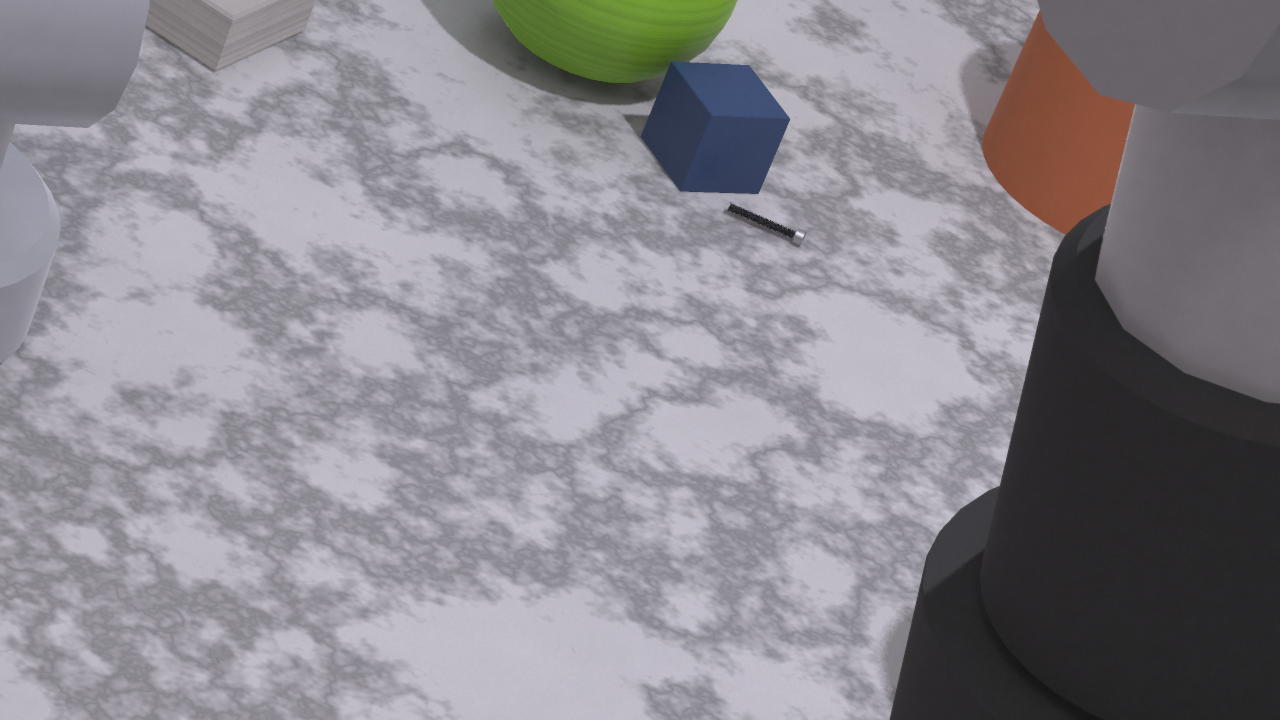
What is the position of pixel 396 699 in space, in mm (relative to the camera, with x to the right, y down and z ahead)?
(-58, 80, 1183)

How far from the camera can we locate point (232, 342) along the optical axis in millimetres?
1284

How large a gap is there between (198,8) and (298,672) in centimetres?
27.4

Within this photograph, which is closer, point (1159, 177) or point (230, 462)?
point (1159, 177)

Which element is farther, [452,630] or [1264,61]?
[452,630]

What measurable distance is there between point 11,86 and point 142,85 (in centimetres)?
18.9

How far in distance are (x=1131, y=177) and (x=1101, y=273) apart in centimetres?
1.8

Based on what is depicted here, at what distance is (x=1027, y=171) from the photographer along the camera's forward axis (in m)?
1.487

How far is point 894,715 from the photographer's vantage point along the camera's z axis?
0.748m

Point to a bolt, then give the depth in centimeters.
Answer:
(769,224), 142.3 centimeters

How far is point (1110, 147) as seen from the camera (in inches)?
57.81

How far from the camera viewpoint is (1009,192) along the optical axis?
1493 mm

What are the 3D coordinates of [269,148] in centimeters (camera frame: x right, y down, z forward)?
(-10.1, -5.8, 136.9)

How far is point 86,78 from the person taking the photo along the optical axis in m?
1.192

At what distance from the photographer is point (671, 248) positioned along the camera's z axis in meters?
1.399

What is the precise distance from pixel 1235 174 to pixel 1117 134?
0.803 m

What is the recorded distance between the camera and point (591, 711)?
1206mm

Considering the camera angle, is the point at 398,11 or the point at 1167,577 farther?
the point at 398,11
